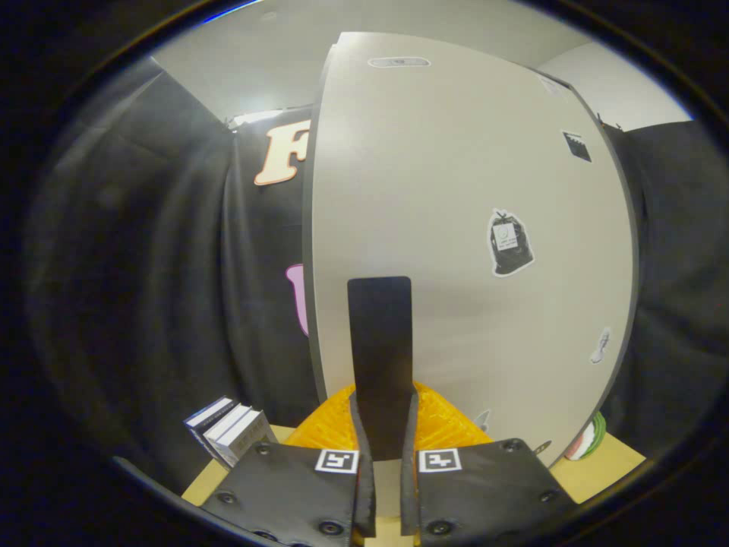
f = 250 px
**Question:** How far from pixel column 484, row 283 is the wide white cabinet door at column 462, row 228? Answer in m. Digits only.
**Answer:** 0.047

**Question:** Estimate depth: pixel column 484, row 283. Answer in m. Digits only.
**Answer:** 0.159

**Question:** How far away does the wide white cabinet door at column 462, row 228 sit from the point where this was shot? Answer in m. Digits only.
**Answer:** 0.159

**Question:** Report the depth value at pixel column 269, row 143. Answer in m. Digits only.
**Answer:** 0.797

